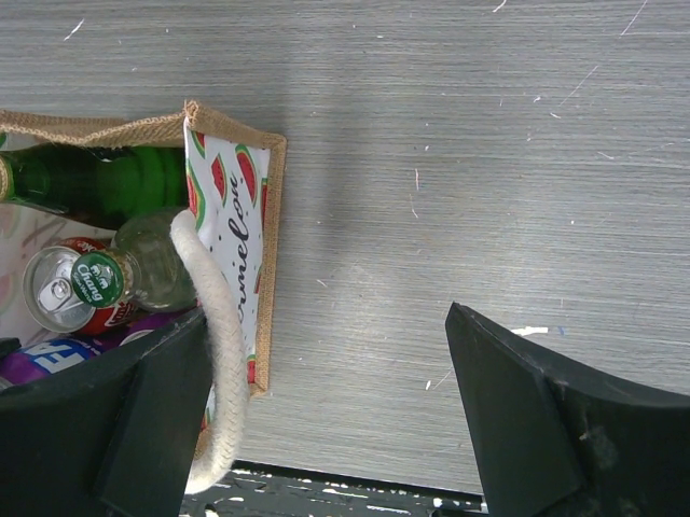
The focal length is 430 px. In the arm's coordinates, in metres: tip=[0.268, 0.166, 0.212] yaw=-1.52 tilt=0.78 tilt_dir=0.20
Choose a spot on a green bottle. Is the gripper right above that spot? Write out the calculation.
Green bottle: at (101, 187)
Spot straight below the gripper: (372, 259)
Gap right in the picture ≈ -0.145 m
Gap up in the picture ≈ 0.051 m
Picture right, in the arm's axes = (cos(yaw), sin(yaw)) = (cos(-1.52), sin(-1.52)) = (0.051, -0.999)
Picture up, in the arm's axes = (-sin(yaw), cos(yaw)) = (0.999, 0.051)
Move = gap right · picture right + gap up · picture up = -0.145 · (0.051, -0.999) + 0.051 · (0.999, 0.051) = (0.044, 0.147) m
Goal = tip + move = (0.268, 0.166) + (0.044, 0.147) = (0.312, 0.313) m
Distance to move = √(0.044² + 0.147²) = 0.153 m
Lined up (within 0.02 m)? 0.153 ≥ 0.02, so no
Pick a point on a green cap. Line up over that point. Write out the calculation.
Green cap: at (97, 271)
Spot straight below the gripper: (372, 259)
Gap right in the picture ≈ -0.116 m
Gap up in the picture ≈ 0.009 m (measured parallel to the ground, though from here the point appears below the landing spot)
Picture right, in the arm's axes = (cos(yaw), sin(yaw)) = (cos(-1.52), sin(-1.52)) = (0.051, -0.999)
Picture up, in the arm's axes = (-sin(yaw), cos(yaw)) = (0.999, 0.051)
Move = gap right · picture right + gap up · picture up = -0.116 · (0.051, -0.999) + 0.009 · (0.999, 0.051) = (0.003, 0.116) m
Goal = tip + move = (0.268, 0.166) + (0.003, 0.116) = (0.271, 0.282) m
Distance to move = √(0.003² + 0.116²) = 0.116 m
Lined up before the move (within 0.02 m)? 0.116 ≥ 0.02, so no
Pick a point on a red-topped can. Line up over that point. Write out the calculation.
Red-topped can: at (54, 304)
Spot straight below the gripper: (372, 259)
Gap right in the picture ≈ -0.190 m
Gap up in the picture ≈ -0.019 m
Picture right, in the arm's axes = (cos(yaw), sin(yaw)) = (cos(-1.52), sin(-1.52)) = (0.051, -0.999)
Picture up, in the arm's axes = (-sin(yaw), cos(yaw)) = (0.999, 0.051)
Move = gap right · picture right + gap up · picture up = -0.190 · (0.051, -0.999) + (-0.019) · (0.999, 0.051) = (-0.029, 0.189) m
Goal = tip + move = (0.268, 0.166) + (-0.029, 0.189) = (0.239, 0.355) m
Distance to move = √((-0.029)² + 0.189²) = 0.191 m
Lined up before the move (within 0.02 m)? 0.191 ≥ 0.02, so no
